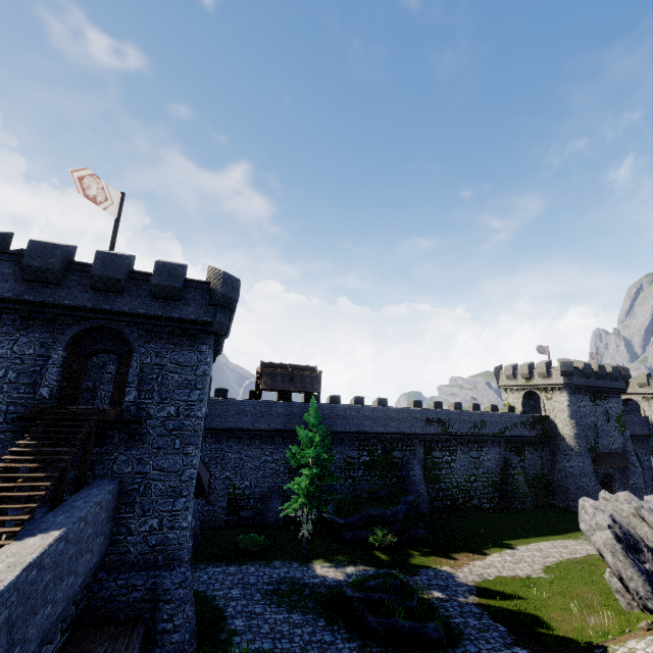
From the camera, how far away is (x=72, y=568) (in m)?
9.97

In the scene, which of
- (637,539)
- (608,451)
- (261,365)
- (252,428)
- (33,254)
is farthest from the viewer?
(608,451)

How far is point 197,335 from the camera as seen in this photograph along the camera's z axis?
16.9m

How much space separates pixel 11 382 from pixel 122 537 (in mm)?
8281

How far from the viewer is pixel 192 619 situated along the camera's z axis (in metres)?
14.1

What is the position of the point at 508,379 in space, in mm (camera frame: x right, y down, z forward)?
(26374, 7609, 47281)

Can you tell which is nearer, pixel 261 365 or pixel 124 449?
pixel 124 449

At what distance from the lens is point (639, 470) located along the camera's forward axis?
1578 inches

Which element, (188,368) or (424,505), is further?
(424,505)

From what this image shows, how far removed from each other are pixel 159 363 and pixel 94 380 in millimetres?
9440

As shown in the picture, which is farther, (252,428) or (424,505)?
(424,505)

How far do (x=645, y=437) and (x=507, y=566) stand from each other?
135 ft

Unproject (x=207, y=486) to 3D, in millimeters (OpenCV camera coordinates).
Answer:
(-6968, 9361, 19141)

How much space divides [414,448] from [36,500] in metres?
32.4

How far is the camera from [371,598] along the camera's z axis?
627 inches

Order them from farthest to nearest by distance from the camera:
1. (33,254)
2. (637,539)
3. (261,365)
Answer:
1. (261,365)
2. (637,539)
3. (33,254)

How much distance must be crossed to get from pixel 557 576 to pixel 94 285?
32.1m

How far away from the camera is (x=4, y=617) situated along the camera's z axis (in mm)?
6492

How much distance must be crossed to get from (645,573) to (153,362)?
25.3 m

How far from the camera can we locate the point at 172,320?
16.3 meters

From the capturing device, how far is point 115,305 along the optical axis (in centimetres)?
1552

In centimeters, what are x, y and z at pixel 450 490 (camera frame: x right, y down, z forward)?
(1349, 1782, 3553)

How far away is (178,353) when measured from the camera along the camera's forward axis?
16422 mm
